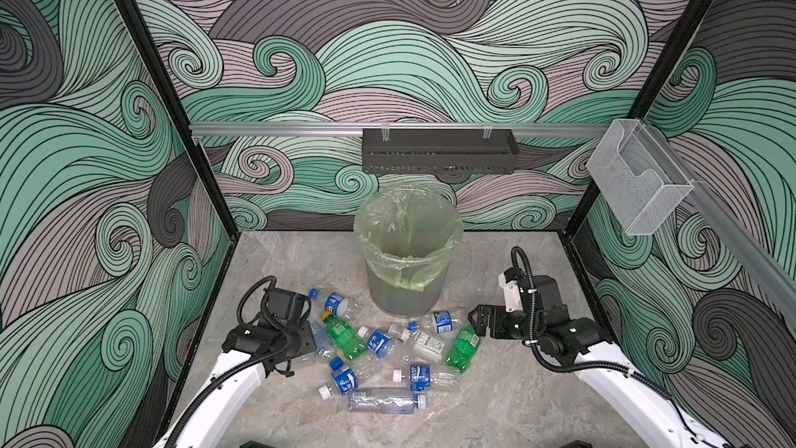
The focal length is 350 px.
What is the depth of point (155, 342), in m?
0.870
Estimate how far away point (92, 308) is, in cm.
68.6
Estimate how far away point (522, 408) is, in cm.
85.4
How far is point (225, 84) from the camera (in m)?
0.897
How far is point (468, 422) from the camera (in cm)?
83.8
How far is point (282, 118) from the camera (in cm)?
97.1
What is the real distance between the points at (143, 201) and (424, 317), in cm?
74.9
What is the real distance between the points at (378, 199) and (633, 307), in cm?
75.7
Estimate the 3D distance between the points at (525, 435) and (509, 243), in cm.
61.6
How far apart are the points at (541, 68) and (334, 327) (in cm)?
82.7
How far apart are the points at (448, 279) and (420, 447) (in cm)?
48.5
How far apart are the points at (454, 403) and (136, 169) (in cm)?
91.5
